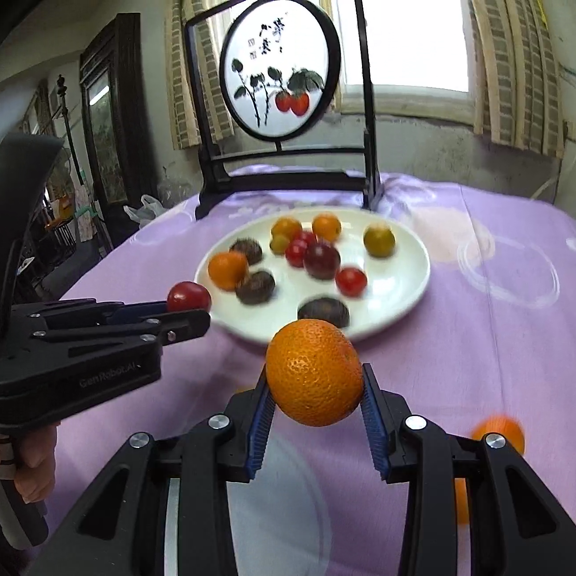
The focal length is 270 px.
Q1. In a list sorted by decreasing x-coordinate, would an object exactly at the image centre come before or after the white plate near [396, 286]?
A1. after

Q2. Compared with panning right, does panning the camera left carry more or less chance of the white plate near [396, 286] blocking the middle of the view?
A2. less

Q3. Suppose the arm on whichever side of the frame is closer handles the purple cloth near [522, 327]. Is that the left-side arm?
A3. no

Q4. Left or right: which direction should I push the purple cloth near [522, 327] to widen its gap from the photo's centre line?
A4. right

